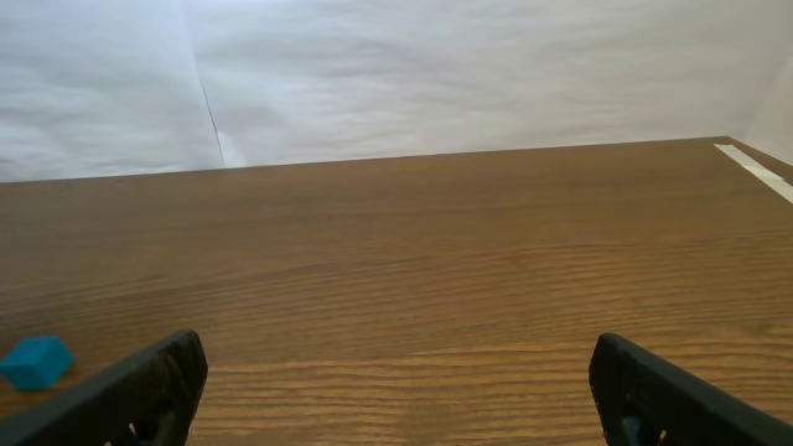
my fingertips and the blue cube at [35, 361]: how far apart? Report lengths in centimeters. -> The gap from the gripper tips to the blue cube at [35, 361] is around 32.9 centimeters.
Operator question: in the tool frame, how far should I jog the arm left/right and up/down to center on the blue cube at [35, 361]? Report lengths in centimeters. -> Aligning the claw with the blue cube at [35, 361] in the tool frame takes 26.2 centimeters to the left and 14.9 centimeters down.
